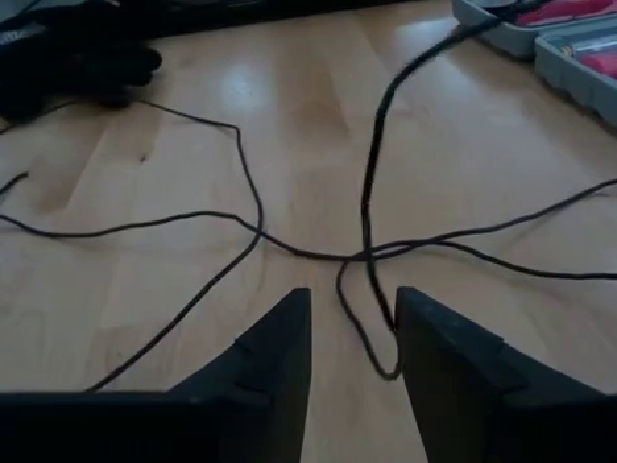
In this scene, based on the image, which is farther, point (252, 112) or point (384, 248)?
point (252, 112)

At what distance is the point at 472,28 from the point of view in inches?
13.93

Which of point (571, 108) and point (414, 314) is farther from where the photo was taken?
point (571, 108)

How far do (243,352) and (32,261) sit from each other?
0.194 m

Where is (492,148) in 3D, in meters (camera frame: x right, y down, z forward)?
(0.106, -0.048, 0.246)

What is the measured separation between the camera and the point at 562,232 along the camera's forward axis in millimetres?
192

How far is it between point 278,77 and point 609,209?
0.819 ft

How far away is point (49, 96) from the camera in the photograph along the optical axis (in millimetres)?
363

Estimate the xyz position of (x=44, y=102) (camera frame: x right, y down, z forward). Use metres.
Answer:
(-0.220, -0.108, 0.358)

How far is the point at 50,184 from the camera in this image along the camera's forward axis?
0.269 metres

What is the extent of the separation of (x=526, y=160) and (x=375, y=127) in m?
0.090

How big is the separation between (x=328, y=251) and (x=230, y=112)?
16.1 cm

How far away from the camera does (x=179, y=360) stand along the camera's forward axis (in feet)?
0.543

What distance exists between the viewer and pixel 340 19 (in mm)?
434

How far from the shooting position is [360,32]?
0.403 m

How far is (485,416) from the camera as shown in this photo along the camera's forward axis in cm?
6.2
